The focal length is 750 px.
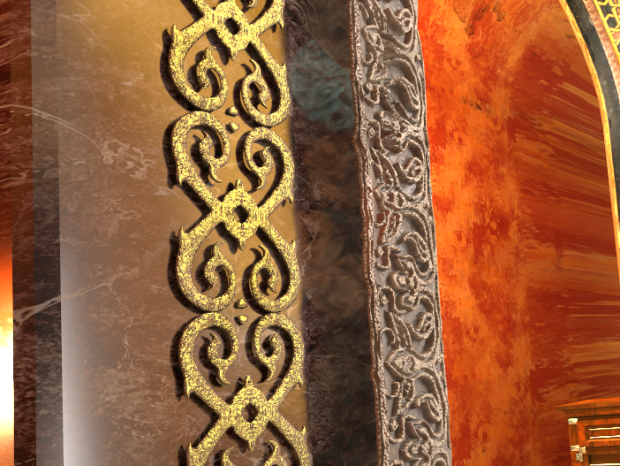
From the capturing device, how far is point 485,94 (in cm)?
791

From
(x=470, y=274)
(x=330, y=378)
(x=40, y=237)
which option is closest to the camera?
(x=40, y=237)

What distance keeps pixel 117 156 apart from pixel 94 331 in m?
0.27

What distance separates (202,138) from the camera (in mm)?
1397

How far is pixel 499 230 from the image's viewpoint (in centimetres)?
766

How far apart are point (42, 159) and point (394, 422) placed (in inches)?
28.2

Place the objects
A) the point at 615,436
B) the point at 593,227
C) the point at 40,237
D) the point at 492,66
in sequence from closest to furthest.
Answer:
the point at 40,237 < the point at 615,436 < the point at 492,66 < the point at 593,227

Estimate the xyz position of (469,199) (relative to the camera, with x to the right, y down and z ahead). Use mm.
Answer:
(1535, -345, 7393)

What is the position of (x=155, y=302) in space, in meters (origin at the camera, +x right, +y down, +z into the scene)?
(-0.23, 0.11, 1.28)

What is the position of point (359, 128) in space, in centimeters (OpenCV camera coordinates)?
(9, -20, 153)

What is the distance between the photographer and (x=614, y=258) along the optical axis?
9.42 metres

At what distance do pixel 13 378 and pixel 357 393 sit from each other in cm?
61

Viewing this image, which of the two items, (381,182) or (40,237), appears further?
(381,182)

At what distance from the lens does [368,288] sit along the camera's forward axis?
57.2 inches

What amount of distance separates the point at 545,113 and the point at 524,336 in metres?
2.80

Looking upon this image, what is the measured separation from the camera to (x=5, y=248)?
120cm

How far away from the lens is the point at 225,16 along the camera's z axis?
57.7 inches

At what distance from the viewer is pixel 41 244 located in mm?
1190

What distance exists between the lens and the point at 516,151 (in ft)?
26.8

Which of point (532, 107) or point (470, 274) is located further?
point (532, 107)

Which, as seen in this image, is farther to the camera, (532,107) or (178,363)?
(532,107)

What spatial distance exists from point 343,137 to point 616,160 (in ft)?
13.1

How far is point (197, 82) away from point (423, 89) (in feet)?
1.65
